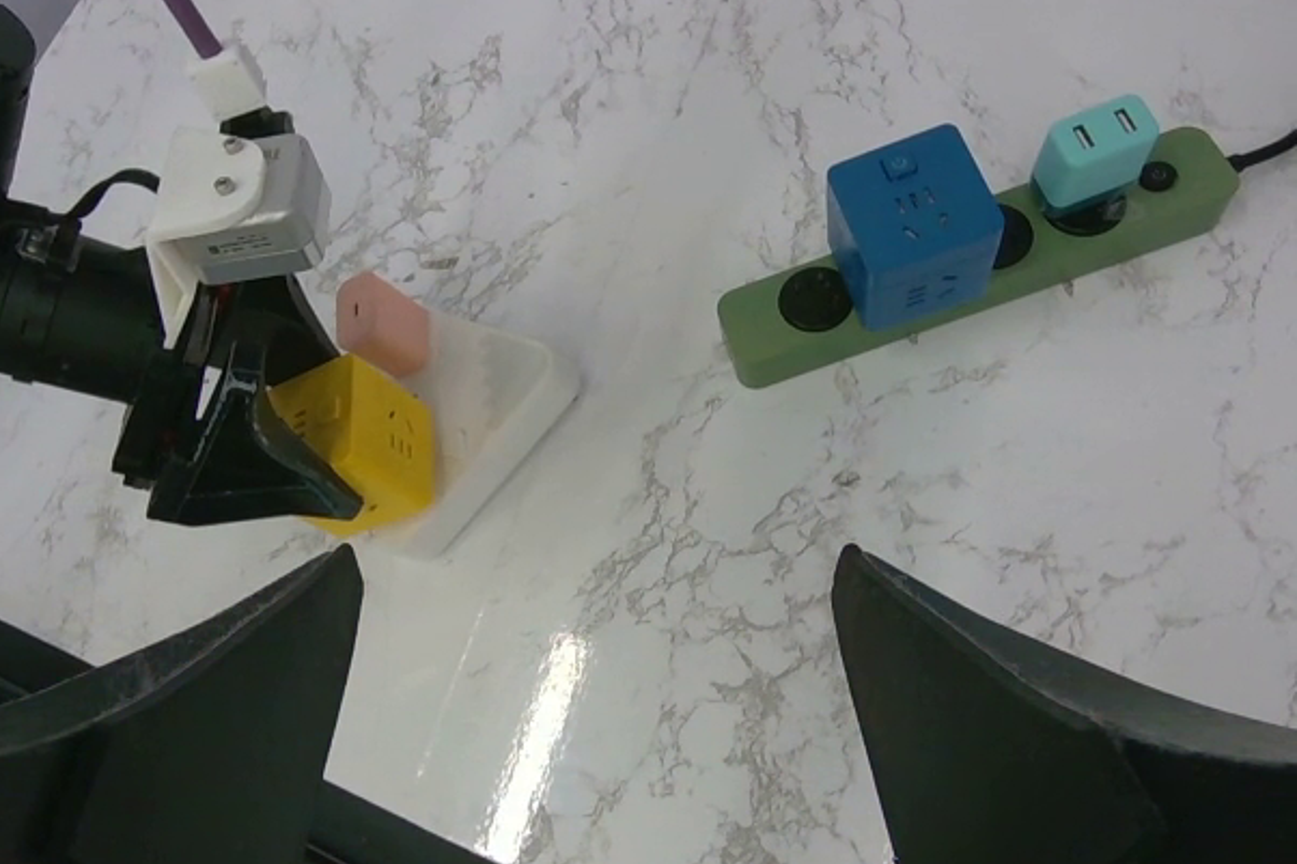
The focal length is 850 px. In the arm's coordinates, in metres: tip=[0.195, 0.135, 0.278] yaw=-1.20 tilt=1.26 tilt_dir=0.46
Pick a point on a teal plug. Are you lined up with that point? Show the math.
Teal plug: pixel (1097, 149)
Going straight down, the gripper lands at: (753, 709)
Error right in the picture ≈ 0.172 m
Error up in the picture ≈ 0.220 m
Picture right, in the arm's axes = (cos(yaw), sin(yaw)) = (cos(-1.20), sin(-1.20)) = (0.362, -0.932)
Picture up, in the arm's axes = (-sin(yaw), cos(yaw)) = (0.932, 0.362)
Move = error right × picture right + error up × picture up = 0.172 × (0.362, -0.932) + 0.220 × (0.932, 0.362) = (0.267, -0.081) m
Target = tip + move = (0.195, 0.135) + (0.267, -0.081) = (0.462, 0.054) m
Distance to move = √(0.267² + (-0.081)²) = 0.279 m
Lined up (within 0.02 m)? 0.279 ≥ 0.02, so no
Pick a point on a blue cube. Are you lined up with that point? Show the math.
Blue cube: pixel (916, 220)
Going straight down, the gripper lands at: (753, 709)
Error right in the picture ≈ 0.093 m
Error up in the picture ≈ 0.188 m
Picture right, in the arm's axes = (cos(yaw), sin(yaw)) = (cos(-1.20), sin(-1.20)) = (0.362, -0.932)
Picture up, in the arm's axes = (-sin(yaw), cos(yaw)) = (0.932, 0.362)
Move = error right × picture right + error up × picture up = 0.093 × (0.362, -0.932) + 0.188 × (0.932, 0.362) = (0.209, -0.019) m
Target = tip + move = (0.195, 0.135) + (0.209, -0.019) = (0.404, 0.116) m
Distance to move = √(0.209² + (-0.019)²) = 0.210 m
Lined up (within 0.02 m)? 0.210 ≥ 0.02, so no
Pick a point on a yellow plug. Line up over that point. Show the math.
Yellow plug: pixel (365, 425)
Going straight down, the gripper lands at: (753, 709)
Error right in the picture ≈ -0.151 m
Error up in the picture ≈ 0.117 m
Picture right, in the arm's axes = (cos(yaw), sin(yaw)) = (cos(-1.20), sin(-1.20)) = (0.362, -0.932)
Picture up, in the arm's axes = (-sin(yaw), cos(yaw)) = (0.932, 0.362)
Move = error right × picture right + error up × picture up = -0.151 × (0.362, -0.932) + 0.117 × (0.932, 0.362) = (0.054, 0.183) m
Target = tip + move = (0.195, 0.135) + (0.054, 0.183) = (0.249, 0.318) m
Distance to move = √(0.054² + 0.183²) = 0.191 m
Lined up before the move (within 0.02 m)? 0.191 ≥ 0.02, so no
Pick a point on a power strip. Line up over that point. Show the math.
Power strip: pixel (1190, 177)
Going straight down, the gripper lands at: (753, 709)
Error right in the picture ≈ 0.226 m
Error up in the picture ≈ 0.231 m
Picture right, in the arm's axes = (cos(yaw), sin(yaw)) = (cos(-1.20), sin(-1.20)) = (0.362, -0.932)
Picture up, in the arm's axes = (-sin(yaw), cos(yaw)) = (0.932, 0.362)
Move = error right × picture right + error up × picture up = 0.226 × (0.362, -0.932) + 0.231 × (0.932, 0.362) = (0.297, -0.127) m
Target = tip + move = (0.195, 0.135) + (0.297, -0.127) = (0.492, 0.008) m
Distance to move = √(0.297² + (-0.127)²) = 0.323 m
Lined up before the move (within 0.02 m)? 0.323 ≥ 0.02, so no
